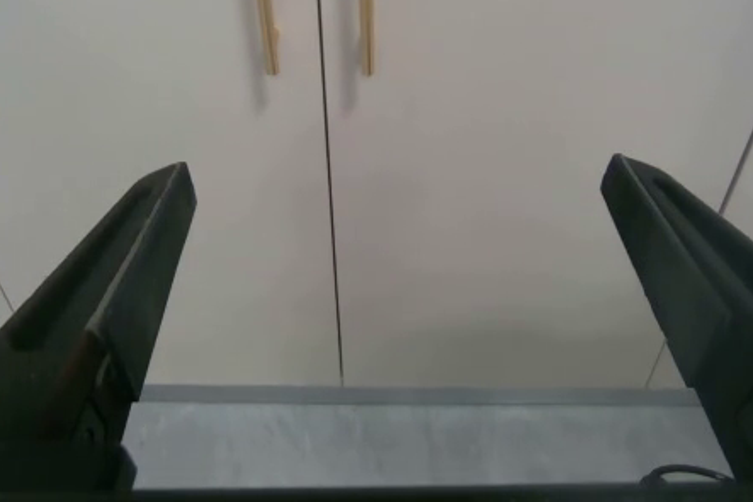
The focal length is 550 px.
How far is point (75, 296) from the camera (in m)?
0.086
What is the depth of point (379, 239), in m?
0.591
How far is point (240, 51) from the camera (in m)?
0.476
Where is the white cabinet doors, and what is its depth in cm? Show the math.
Location: (498, 145)
Opposite edges: (330, 138), (747, 138)
Span in the image = 747 - 330 = 417 px
True span ≈ 39.8 cm
Depth = focal length * true span / span in the image = 550 * 39.8 / 417 = 52.5 cm
